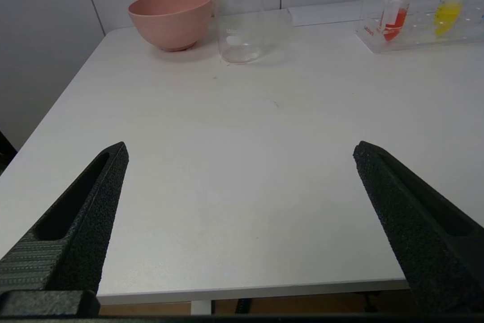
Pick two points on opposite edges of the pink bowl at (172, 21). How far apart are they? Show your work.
True size: about 12.3 cm
Opposite edges: (135, 25), (208, 25)
Size in pixels = 208 - 135 = 73 px
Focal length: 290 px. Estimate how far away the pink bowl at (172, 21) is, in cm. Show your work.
Depth = focal length * true size / size in pixels = 290 * 12.3 / 73 = 48.9 cm
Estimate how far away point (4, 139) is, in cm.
117.7
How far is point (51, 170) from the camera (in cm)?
32.5
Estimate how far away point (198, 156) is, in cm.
31.2
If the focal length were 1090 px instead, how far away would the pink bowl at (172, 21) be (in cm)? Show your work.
Depth = focal length * true size / size in pixels = 1090 * 12.3 / 73 = 183.7 cm
